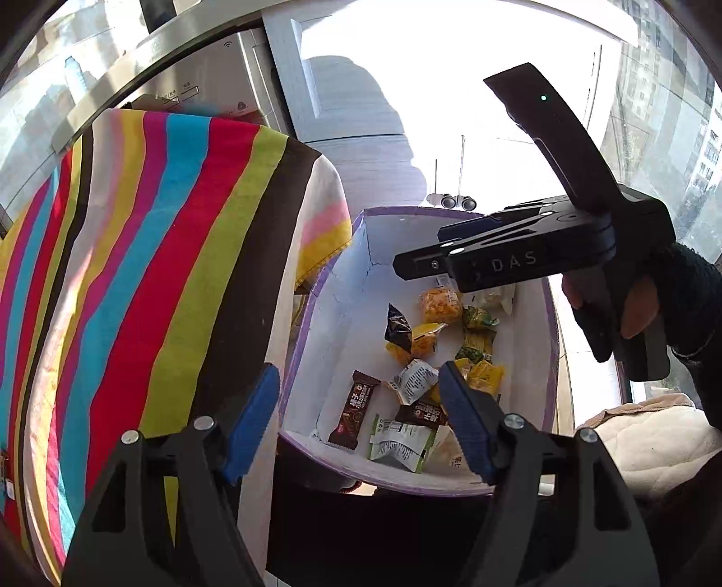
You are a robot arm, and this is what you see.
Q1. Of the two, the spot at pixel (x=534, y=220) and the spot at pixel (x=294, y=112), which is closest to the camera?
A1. It looks like the spot at pixel (x=534, y=220) is nearer.

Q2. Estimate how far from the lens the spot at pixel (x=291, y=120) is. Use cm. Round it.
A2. Maybe 37 centimetres.

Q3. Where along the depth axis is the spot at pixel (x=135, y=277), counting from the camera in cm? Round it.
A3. Close to 19 centimetres.

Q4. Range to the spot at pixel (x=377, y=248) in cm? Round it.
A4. Looks like 41 centimetres.

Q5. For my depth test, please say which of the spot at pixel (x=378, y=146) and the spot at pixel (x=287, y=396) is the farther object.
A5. The spot at pixel (x=378, y=146).

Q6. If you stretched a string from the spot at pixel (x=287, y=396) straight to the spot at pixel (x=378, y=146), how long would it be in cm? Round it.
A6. Roughly 37 centimetres.

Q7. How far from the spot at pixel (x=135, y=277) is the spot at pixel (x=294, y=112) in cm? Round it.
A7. approx 32 centimetres

